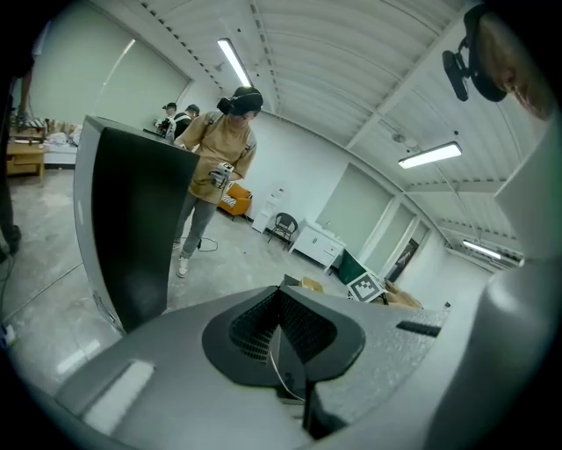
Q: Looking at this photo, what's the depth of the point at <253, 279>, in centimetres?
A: 158.4 centimetres.
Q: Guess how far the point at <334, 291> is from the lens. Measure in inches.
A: 89.6 inches.
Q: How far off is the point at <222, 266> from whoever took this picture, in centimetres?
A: 148.7 centimetres.
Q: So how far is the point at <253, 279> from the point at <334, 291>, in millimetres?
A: 1664 millimetres.
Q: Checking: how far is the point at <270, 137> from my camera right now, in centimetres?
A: 299.7 centimetres.
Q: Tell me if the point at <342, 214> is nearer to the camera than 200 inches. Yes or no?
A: Yes.
